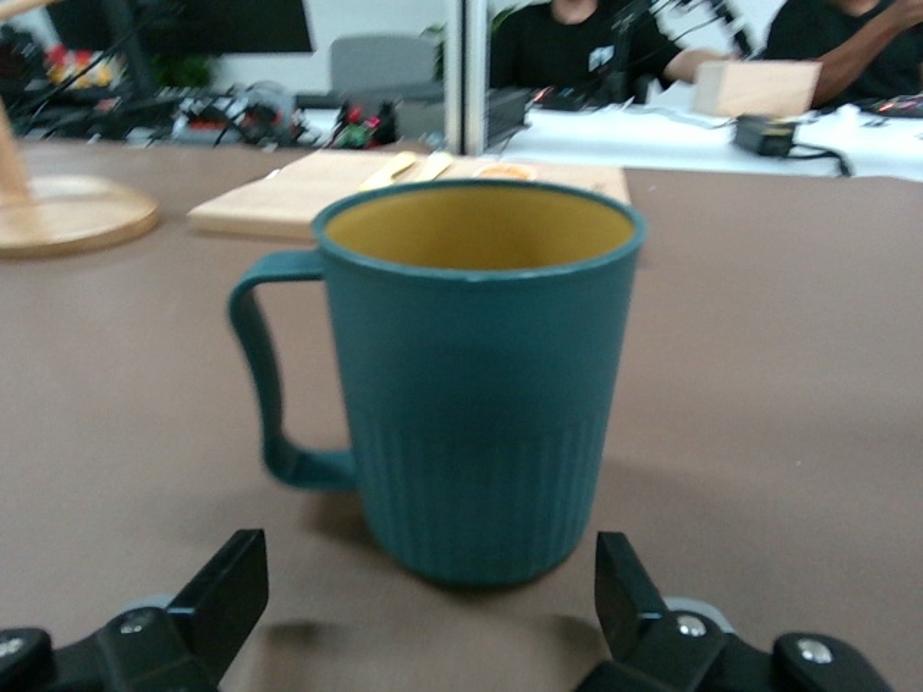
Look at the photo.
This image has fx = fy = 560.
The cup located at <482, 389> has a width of 4 in.
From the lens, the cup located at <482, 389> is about 5 in away.
